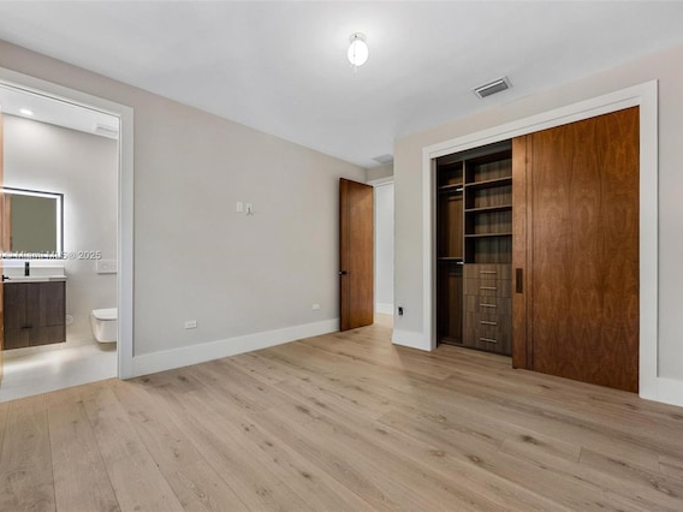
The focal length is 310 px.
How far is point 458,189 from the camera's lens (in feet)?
13.2

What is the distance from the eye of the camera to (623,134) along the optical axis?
8.52 ft

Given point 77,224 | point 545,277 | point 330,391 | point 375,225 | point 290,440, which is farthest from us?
point 375,225

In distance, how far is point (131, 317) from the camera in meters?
2.74

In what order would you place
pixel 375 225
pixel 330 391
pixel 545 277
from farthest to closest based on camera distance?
1. pixel 375 225
2. pixel 545 277
3. pixel 330 391

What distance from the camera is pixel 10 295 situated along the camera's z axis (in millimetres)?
3255

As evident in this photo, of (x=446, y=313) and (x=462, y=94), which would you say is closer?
(x=462, y=94)

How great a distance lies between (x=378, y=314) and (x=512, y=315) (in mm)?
3323

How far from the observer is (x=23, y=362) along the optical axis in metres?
3.12

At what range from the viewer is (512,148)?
3.17m

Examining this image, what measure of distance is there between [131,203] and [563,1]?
349 centimetres

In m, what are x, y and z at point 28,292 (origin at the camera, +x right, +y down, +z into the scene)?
(-3.45, 0.40, 3.34)

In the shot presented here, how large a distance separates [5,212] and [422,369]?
4706 mm

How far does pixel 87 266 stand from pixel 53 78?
244cm

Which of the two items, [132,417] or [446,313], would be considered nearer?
[132,417]

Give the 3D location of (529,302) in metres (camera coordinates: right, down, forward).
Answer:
(1.80, 0.44, 3.07)

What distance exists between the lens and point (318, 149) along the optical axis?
4449 mm

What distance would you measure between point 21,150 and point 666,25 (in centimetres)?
607

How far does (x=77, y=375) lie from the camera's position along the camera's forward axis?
2.80 meters

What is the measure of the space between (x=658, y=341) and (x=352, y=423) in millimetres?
2380

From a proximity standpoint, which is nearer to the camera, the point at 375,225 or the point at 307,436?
the point at 307,436

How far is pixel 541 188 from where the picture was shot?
301 cm

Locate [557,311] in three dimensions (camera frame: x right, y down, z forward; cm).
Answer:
(194, 51, 290)
